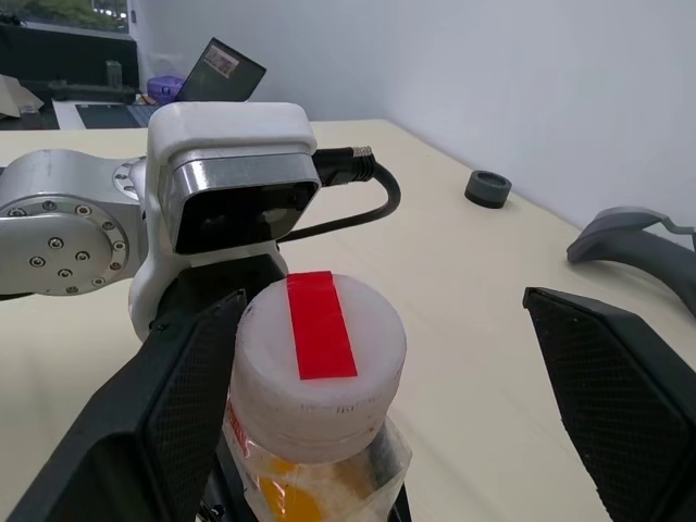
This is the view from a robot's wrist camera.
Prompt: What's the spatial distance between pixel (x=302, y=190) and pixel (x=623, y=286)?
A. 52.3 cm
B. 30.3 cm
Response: A

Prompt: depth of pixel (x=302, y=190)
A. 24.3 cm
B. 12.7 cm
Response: B

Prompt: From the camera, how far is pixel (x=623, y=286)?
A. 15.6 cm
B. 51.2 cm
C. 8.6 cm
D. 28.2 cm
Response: B

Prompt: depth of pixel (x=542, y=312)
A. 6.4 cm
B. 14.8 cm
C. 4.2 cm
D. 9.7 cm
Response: D

